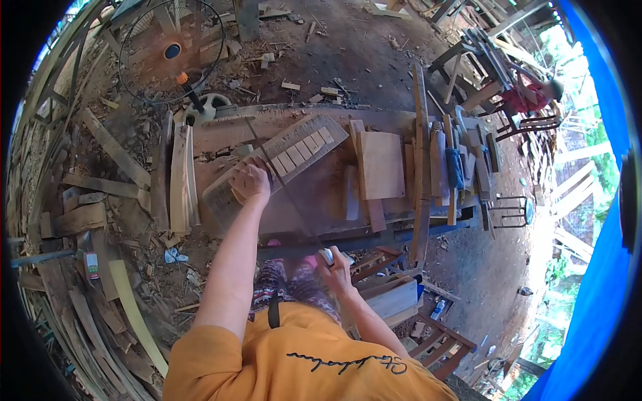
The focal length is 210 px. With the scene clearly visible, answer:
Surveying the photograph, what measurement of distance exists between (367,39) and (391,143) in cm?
166.1

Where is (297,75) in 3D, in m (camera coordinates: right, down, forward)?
(-0.177, -0.951, 1.337)

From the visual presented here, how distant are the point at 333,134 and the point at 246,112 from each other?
12.03 inches

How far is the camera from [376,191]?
2.010 ft

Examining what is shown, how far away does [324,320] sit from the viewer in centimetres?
42.1

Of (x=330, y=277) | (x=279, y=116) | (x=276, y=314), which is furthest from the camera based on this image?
(x=279, y=116)

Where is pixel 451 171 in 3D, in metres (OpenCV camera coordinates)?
(0.453, -0.103, 0.609)

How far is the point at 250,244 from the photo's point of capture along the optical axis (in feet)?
1.158

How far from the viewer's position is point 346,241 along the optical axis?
672 mm

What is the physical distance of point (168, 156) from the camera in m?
0.504

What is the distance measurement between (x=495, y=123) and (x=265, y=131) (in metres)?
2.917

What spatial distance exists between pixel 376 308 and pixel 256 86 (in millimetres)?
1529

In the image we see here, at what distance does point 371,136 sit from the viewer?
2.005 ft

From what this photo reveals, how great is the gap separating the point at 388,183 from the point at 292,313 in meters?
0.461

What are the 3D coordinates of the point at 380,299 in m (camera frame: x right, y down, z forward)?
(0.252, 0.415, 0.780)

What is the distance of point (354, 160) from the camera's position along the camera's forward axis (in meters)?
0.665

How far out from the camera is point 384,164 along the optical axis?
24.49 inches

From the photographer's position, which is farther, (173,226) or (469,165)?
(469,165)

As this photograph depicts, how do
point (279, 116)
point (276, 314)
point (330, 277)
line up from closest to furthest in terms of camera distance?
point (276, 314) → point (330, 277) → point (279, 116)

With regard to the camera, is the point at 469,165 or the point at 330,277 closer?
the point at 330,277

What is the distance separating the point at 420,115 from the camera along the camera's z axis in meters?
0.662

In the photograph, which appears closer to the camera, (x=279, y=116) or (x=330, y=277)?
(x=330, y=277)

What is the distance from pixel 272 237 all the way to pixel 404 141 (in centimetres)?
91.6
